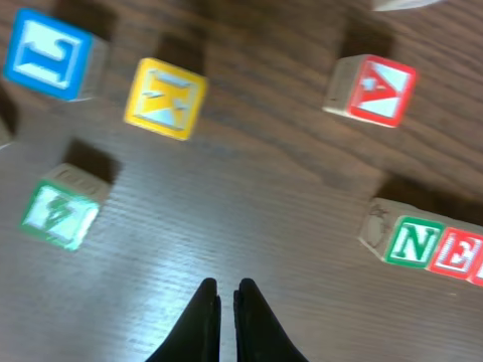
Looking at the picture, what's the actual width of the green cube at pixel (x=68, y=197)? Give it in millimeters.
~30 mm
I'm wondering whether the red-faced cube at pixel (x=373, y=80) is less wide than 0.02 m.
no
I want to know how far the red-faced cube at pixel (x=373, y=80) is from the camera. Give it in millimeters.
~156 mm
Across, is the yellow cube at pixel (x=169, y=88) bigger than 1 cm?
yes
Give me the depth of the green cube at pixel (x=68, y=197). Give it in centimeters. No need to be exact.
~16 cm
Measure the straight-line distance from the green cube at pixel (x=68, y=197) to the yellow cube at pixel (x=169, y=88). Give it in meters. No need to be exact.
~0.07 m
